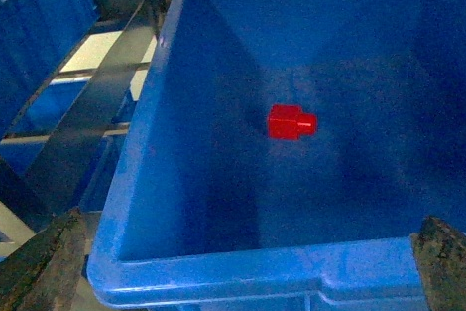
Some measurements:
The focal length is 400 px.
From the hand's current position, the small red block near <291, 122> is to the right.
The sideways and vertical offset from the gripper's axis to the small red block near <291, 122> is 0.081 m to the right and 0.167 m down.
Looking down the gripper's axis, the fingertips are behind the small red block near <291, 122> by 0.359 m.
